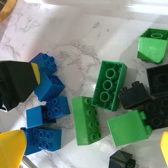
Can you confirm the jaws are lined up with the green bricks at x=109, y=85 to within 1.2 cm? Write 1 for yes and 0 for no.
0
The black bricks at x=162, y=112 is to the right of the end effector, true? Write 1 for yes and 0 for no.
1
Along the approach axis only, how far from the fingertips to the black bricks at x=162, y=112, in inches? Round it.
approx. 2 in
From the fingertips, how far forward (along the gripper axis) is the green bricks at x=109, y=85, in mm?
approx. 102 mm
